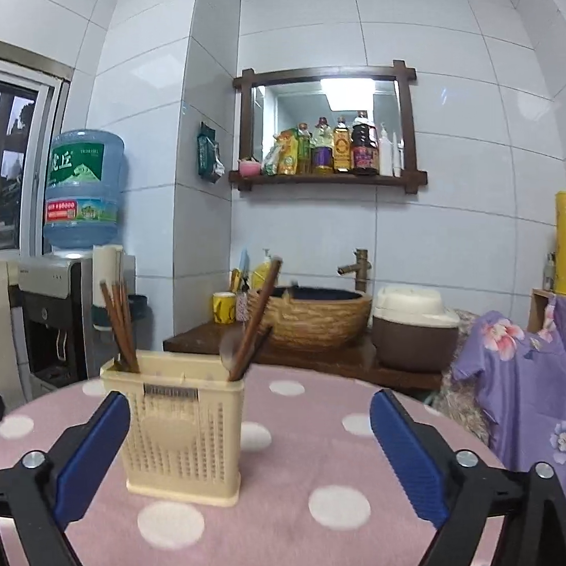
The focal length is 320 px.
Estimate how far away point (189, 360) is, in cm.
34.4
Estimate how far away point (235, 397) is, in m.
0.28
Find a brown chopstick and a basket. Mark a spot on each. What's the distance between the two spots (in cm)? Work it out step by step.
Brown chopstick: at (242, 361), depth ≈ 28.8 cm
Basket: at (181, 447), depth ≈ 28.9 cm
Difference in the image plane ≈ 10.9 cm
Depth difference = 28.9 - 28.8 = 0.1 cm
Distance = sqrt(difference in the image plane^2 + depth difference^2) = sqrt(10.9^2 + 0.1^2) = 10.9 cm
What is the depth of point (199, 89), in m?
0.95
